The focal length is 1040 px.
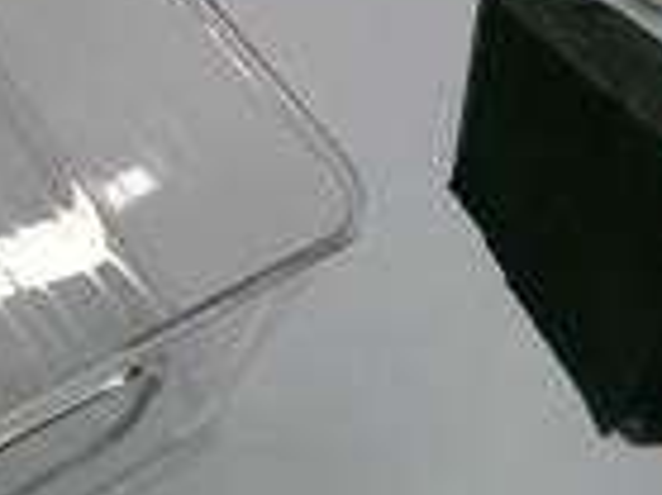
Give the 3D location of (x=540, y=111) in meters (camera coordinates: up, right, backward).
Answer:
(0.013, 0.019, -0.100)

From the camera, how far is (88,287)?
213 mm

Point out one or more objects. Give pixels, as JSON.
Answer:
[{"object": "clear plastic tray", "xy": [254, 121]}]

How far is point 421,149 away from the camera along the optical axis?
0.872 ft

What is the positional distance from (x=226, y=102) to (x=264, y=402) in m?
0.073

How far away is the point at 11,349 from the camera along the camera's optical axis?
200mm

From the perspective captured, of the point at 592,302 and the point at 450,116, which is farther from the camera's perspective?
the point at 450,116

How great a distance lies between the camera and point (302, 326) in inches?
8.98

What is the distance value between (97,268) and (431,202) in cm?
8.5

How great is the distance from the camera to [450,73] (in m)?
0.284

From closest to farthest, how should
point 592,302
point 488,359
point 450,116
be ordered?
point 592,302 < point 488,359 < point 450,116

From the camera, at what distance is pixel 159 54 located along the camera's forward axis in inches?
6.87

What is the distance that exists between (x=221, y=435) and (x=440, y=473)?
46mm

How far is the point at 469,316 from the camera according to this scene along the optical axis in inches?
9.62

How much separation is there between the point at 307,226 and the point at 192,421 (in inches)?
2.37

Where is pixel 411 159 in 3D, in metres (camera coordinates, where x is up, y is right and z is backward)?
(0.022, 0.019, -0.263)

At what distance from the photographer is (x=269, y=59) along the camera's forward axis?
264 millimetres
